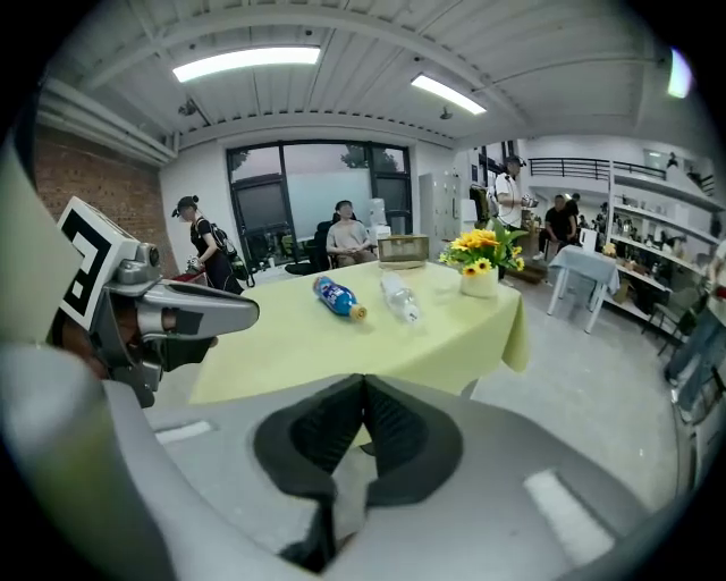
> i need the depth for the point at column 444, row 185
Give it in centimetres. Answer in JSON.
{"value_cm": 297.4}
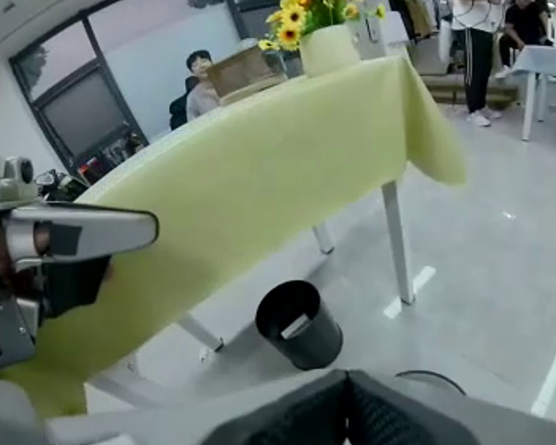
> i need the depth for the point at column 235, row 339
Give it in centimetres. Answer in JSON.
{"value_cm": 102.0}
